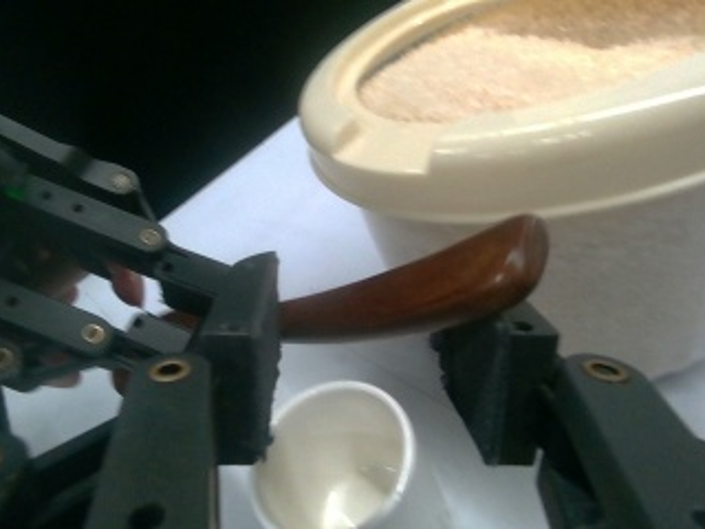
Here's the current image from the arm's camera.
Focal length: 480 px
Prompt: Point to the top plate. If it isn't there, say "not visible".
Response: not visible

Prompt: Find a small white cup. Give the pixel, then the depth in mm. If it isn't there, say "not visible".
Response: (333, 463), 211 mm

